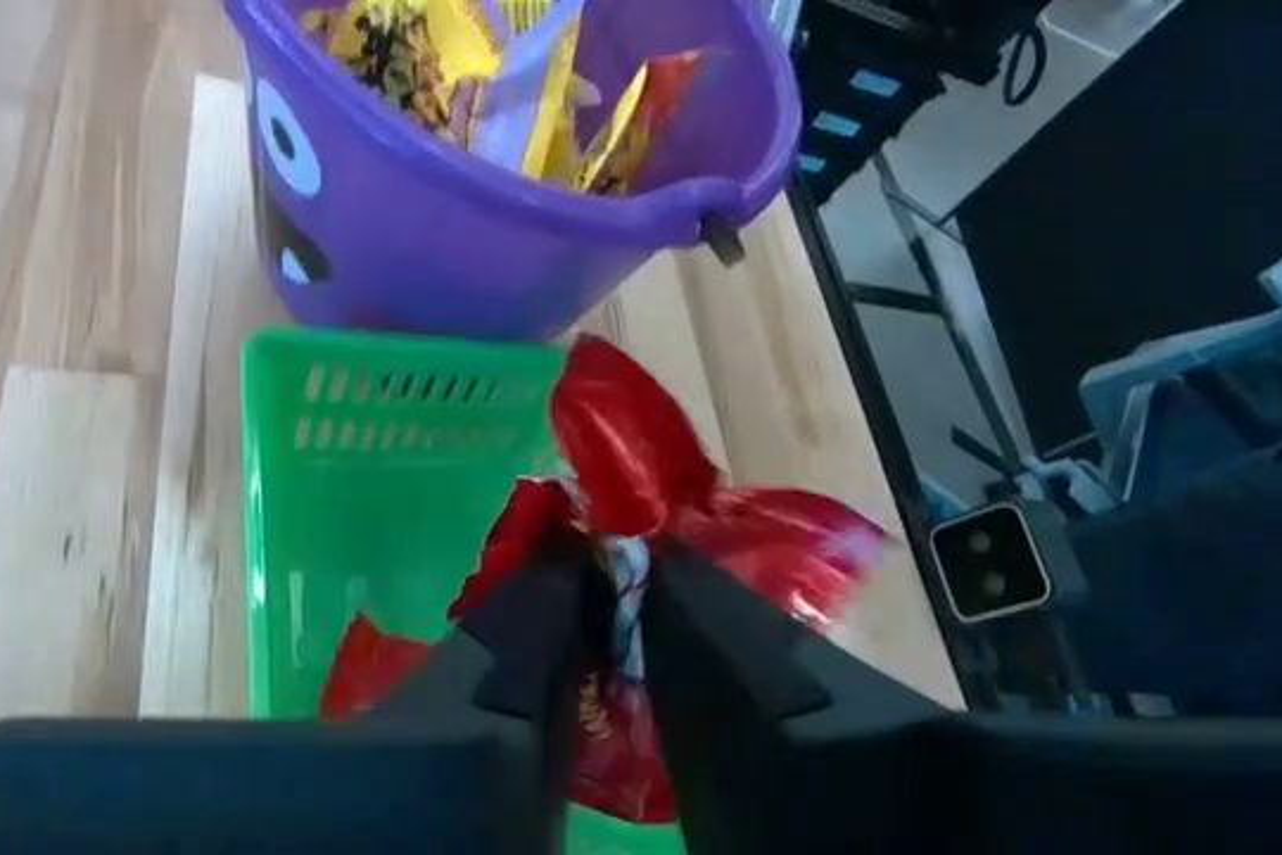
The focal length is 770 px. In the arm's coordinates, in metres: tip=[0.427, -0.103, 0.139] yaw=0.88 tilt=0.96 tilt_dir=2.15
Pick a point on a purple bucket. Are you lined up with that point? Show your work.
Purple bucket: pixel (423, 241)
Going straight down, the gripper lands at: (389, 744)
Gap right in the image ~ -0.024 m, ignoring height (the point only appears right of the landing spot because of the viewpoint)
Gap up in the image ~ 0.102 m
Image right, in the arm's axes = (cos(yaw), sin(yaw)) = (cos(0.88), sin(0.88)) = (0.637, 0.771)
Image up, in the arm's axes = (-sin(yaw), cos(yaw)) = (-0.771, 0.637)
Move = gap right * image right + gap up * image up = -0.024 * (0.637, 0.771) + 0.102 * (-0.771, 0.637) = (-0.094, 0.046) m
New position = tip + move = (0.427, -0.103) + (-0.094, 0.046) = (0.333, -0.057) m
Length of the move = sqrt((-0.094)**2 + 0.046**2) = 0.105 m
Lined up (within 0.02 m)? 0.105 >= 0.02, so no
